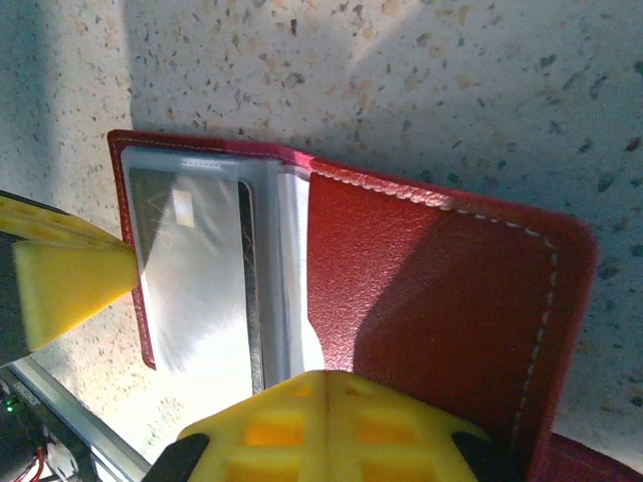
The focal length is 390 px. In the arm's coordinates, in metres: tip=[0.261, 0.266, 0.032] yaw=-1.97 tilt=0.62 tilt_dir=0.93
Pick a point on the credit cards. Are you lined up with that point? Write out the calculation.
Credit cards: pixel (191, 281)
Going straight down, the gripper lands at: (346, 374)
Gap right in the image ~ -0.061 m
Gap up in the image ~ 0.010 m
Image right, in the arm's axes = (cos(yaw), sin(yaw)) = (cos(-1.97), sin(-1.97)) = (-0.389, -0.921)
Image up, in the arm's axes = (-sin(yaw), cos(yaw)) = (0.921, -0.389)
Move = gap right * image right + gap up * image up = -0.061 * (-0.389, -0.921) + 0.010 * (0.921, -0.389) = (0.033, 0.052) m
Target = tip + move = (0.261, 0.266) + (0.033, 0.052) = (0.294, 0.318) m
Length of the move = sqrt(0.033**2 + 0.052**2) = 0.062 m
Lined up (within 0.02 m)? 0.062 >= 0.02, so no
